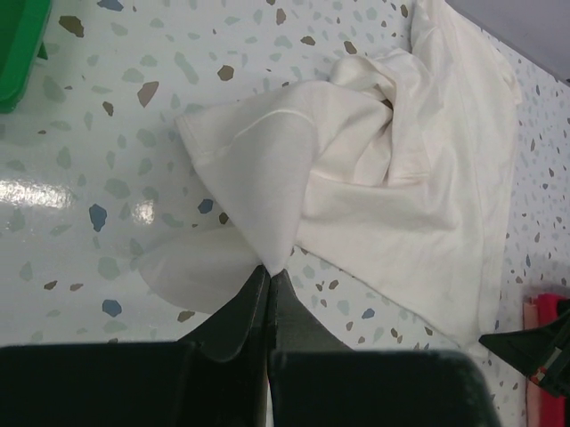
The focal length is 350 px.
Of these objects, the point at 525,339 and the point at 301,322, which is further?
the point at 525,339

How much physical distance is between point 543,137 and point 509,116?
11.2 cm

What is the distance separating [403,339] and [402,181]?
7.60 inches

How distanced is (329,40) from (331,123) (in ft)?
0.440

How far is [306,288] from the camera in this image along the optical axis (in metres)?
0.364

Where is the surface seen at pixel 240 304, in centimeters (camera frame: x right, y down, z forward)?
(-1.4, 2.5, 9.9)

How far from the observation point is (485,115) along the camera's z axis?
55.5cm

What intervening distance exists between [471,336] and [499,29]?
0.516 m

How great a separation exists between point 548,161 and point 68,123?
0.757m

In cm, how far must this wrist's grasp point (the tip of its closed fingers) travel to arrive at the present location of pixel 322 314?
24.0

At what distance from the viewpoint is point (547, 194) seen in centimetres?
63.0

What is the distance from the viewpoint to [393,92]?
38.5 cm

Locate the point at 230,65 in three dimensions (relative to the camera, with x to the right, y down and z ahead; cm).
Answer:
(-6.0, -15.1, 34.4)

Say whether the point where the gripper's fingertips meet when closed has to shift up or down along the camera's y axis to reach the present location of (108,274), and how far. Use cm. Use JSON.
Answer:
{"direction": "down", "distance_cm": 2.2}

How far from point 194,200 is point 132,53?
138mm

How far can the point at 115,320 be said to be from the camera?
27.5cm

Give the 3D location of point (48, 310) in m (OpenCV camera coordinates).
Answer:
(-0.180, 0.070, 0.255)

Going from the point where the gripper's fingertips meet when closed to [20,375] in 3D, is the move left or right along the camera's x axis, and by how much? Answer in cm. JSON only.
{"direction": "left", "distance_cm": 1.6}

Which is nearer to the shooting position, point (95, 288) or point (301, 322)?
point (301, 322)

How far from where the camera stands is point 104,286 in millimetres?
274

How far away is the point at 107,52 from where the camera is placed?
290 mm

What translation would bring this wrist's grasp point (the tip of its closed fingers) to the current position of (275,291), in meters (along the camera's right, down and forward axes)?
(0.003, 0.000, -0.036)

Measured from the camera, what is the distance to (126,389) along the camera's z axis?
0.100 feet

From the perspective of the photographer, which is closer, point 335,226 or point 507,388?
point 335,226

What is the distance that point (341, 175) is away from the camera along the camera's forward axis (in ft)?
1.226

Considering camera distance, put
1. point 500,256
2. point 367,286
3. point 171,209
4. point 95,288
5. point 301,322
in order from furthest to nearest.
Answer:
1. point 500,256
2. point 367,286
3. point 171,209
4. point 95,288
5. point 301,322

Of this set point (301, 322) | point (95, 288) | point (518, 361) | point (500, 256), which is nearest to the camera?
point (301, 322)
